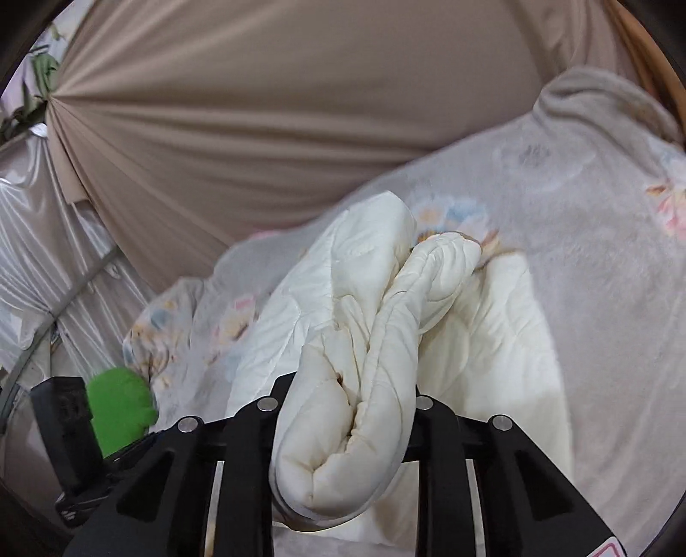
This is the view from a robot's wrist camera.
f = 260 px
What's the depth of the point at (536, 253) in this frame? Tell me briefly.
Somewhere near 25.0 centimeters.
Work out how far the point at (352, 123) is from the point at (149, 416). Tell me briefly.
Close to 88.0 centimeters.
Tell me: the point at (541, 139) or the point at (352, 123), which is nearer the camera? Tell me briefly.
The point at (541, 139), I think.
